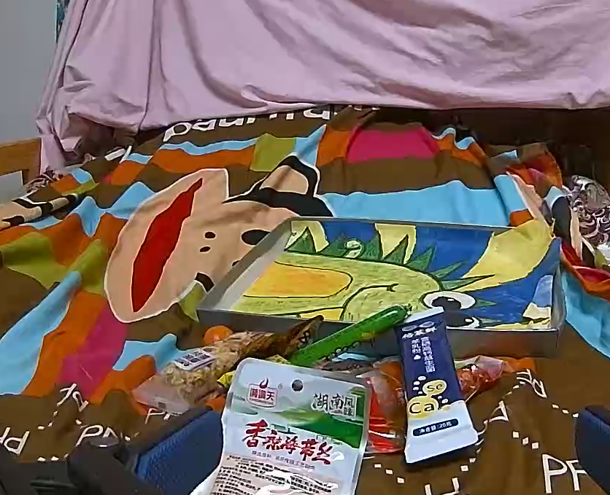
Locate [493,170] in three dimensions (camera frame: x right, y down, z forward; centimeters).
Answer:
(28.0, -11.8, 78.2)

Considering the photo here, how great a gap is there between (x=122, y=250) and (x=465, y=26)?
635mm

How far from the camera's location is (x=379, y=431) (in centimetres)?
34.2

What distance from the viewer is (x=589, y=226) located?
0.669 metres

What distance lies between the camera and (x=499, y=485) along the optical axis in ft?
0.894

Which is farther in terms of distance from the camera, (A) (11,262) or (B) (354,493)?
(A) (11,262)

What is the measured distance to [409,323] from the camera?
0.455 meters

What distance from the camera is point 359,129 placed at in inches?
34.22

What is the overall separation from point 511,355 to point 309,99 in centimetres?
62.9

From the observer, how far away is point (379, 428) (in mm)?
346

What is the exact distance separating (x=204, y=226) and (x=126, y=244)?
0.110 m

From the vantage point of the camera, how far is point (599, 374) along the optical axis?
0.380 m

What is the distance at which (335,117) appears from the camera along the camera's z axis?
2.923 ft

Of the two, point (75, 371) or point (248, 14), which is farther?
point (248, 14)

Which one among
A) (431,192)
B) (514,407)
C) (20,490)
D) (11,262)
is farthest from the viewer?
(431,192)

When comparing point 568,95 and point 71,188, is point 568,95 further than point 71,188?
No

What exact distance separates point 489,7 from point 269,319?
638mm

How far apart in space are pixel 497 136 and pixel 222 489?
832 millimetres

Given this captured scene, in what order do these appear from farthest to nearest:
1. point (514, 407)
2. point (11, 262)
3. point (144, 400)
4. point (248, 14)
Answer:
point (248, 14) > point (11, 262) > point (144, 400) > point (514, 407)

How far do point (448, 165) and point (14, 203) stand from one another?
26.61 inches

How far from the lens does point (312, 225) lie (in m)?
0.746

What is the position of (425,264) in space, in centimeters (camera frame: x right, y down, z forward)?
(14.5, 2.0, 64.9)

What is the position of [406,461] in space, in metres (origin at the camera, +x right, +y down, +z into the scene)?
(0.058, 0.128, 0.305)
